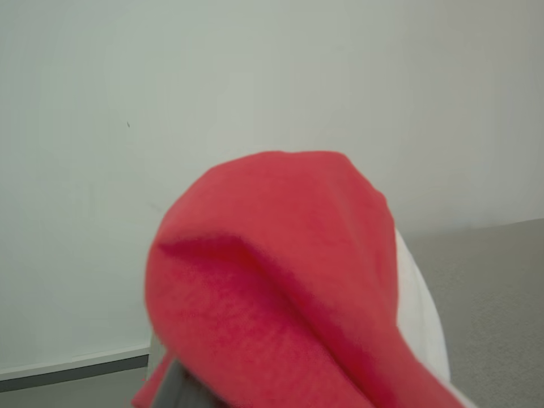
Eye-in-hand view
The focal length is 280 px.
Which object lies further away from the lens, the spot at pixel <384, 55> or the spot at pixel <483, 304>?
The spot at pixel <384, 55>.
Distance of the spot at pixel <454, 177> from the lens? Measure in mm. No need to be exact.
Approximately 748mm.
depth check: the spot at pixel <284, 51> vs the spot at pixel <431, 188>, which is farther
The spot at pixel <431, 188>.
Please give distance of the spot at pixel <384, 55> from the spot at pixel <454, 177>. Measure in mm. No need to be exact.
Approximately 368mm.
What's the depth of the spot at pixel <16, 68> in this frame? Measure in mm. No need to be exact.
Approximately 413mm.
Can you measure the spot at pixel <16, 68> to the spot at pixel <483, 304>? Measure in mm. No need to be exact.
Approximately 784mm.
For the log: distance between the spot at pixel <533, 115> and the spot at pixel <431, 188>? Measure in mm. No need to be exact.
Approximately 346mm.
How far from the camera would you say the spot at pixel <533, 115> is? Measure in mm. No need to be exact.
Approximately 767mm.
